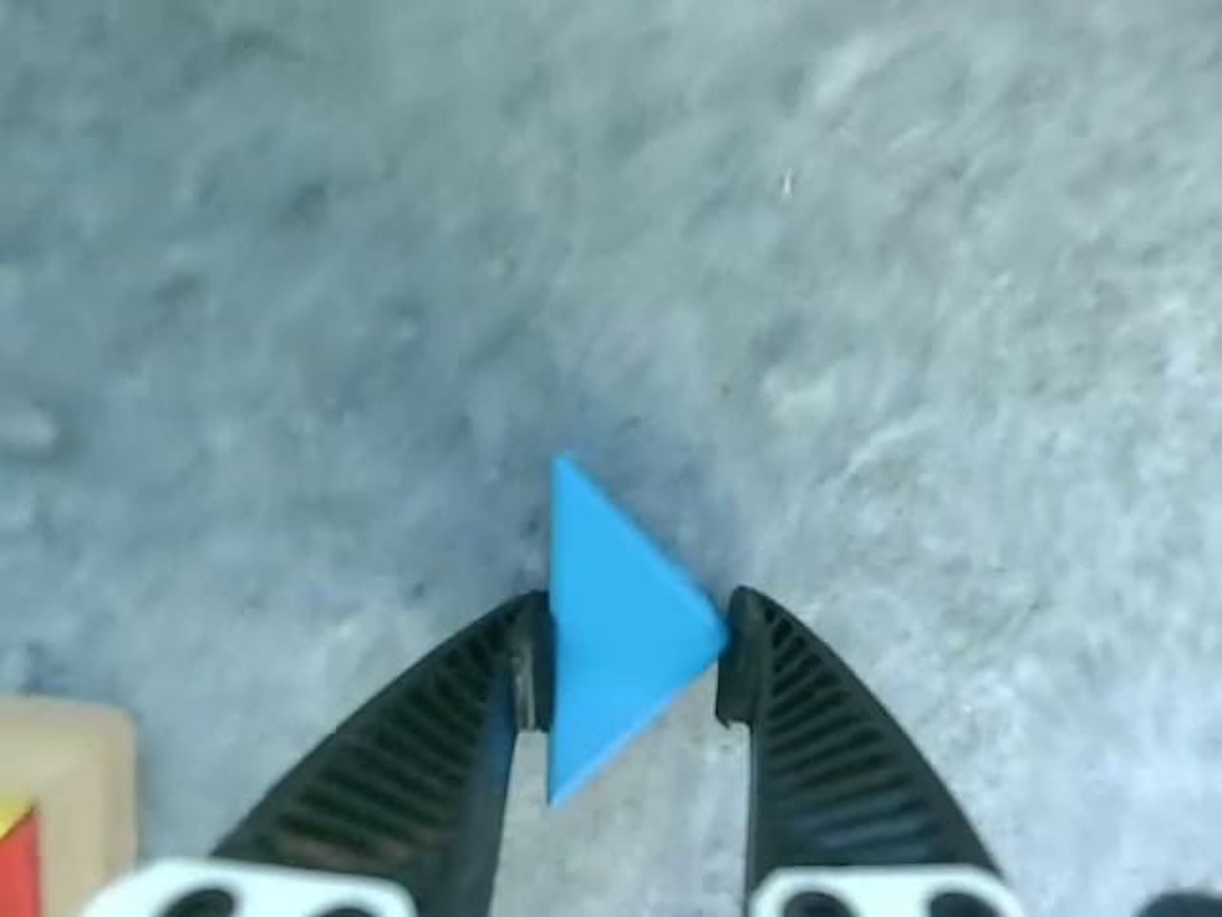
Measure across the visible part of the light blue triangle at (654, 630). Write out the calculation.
Actual size ≈ 2.4 cm
Edges: (552, 629), (725, 631)
Size in pixels = √((725 - 552)² + (631 - 629)²) = 173 px
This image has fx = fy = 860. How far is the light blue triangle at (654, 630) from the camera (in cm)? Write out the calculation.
Distance = focal length × actual size / size in pixels = 860 × 2.4 / 173 = 11.9 cm
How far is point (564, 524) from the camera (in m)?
0.117
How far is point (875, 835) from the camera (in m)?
0.085
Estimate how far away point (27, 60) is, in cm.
12.5
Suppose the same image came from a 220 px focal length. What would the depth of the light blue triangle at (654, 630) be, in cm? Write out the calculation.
Distance = focal length × actual size / size in pixels = 220 × 2.4 / 173 = 3.1 cm
